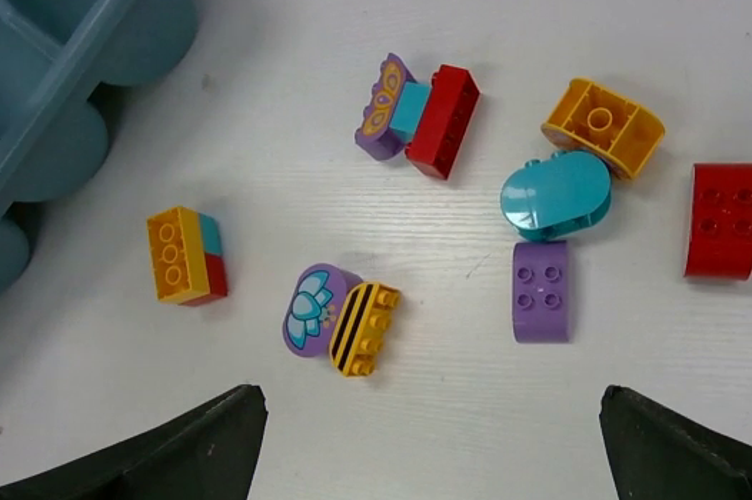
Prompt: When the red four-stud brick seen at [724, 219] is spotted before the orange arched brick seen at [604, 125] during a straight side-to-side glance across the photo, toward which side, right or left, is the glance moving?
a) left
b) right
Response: a)

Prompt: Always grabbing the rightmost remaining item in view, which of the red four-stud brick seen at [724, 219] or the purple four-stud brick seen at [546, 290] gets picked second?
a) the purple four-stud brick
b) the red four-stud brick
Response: a)

